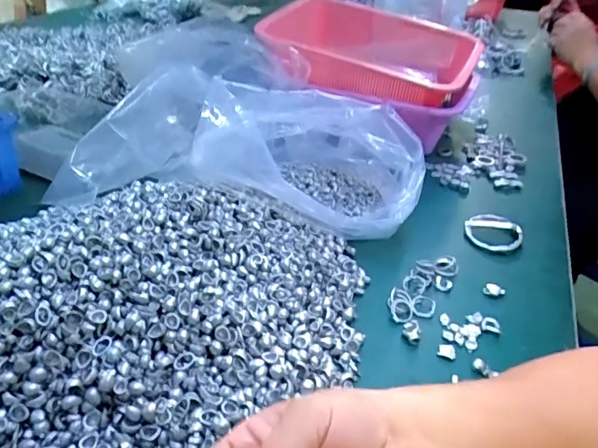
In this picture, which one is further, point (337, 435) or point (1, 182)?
point (1, 182)

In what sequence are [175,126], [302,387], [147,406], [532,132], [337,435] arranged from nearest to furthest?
[337,435] → [147,406] → [302,387] → [175,126] → [532,132]

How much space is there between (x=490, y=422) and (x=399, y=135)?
30.8cm

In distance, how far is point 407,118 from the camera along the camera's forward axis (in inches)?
23.95

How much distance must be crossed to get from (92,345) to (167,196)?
15.8 centimetres

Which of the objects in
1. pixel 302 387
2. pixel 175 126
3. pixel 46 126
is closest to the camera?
pixel 302 387

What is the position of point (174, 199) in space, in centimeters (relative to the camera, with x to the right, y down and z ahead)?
(-11.4, -2.2, 44.9)

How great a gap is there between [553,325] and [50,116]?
2.308ft

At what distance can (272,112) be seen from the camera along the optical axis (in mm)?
495

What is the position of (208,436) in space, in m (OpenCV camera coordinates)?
(-0.057, 0.134, 0.309)

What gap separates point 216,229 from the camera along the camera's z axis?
16.90 inches

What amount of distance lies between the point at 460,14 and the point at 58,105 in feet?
2.007

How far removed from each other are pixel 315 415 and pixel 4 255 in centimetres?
26.7

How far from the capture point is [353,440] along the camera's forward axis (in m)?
0.233

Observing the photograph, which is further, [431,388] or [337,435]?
[431,388]

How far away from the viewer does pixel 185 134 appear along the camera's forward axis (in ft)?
2.156

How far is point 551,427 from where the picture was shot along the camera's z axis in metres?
0.264

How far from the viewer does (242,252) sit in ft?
1.389

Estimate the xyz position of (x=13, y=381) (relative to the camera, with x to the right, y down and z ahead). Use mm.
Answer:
(-180, 100, 311)

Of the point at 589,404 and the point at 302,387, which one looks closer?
the point at 589,404

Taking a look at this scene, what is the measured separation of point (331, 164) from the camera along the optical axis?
0.601 m

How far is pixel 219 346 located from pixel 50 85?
0.569 m

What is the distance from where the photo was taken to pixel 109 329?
35.1 centimetres
